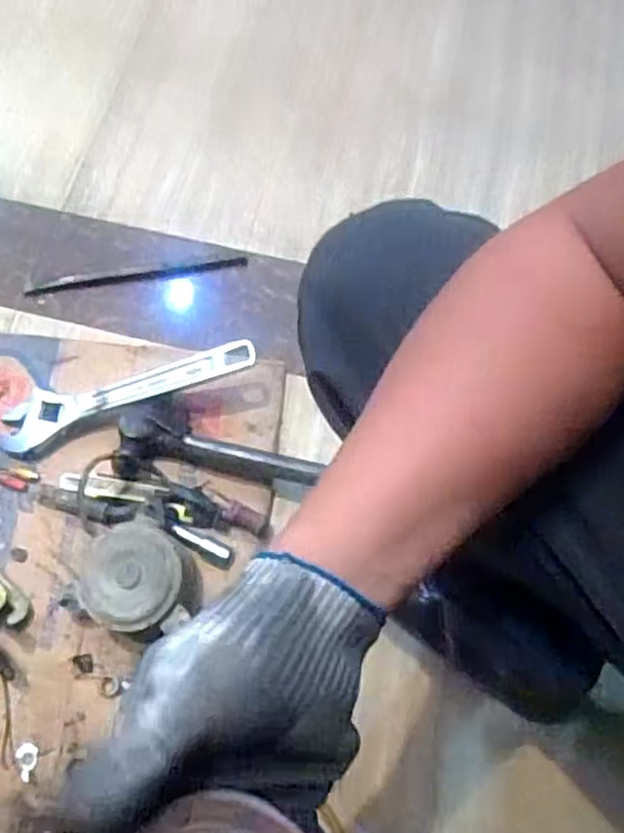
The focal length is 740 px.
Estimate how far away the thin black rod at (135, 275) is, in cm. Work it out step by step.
Opposite edges: (25, 289), (249, 259)
Physical span ~ 26.9 cm
Span in the image = sqrt((249 - 25)**2 + (289 - 259)**2) = 226 px
Distance from the camera = focal length * physical span / span in the image = 740 * 26.9 / 226 = 88.1 cm
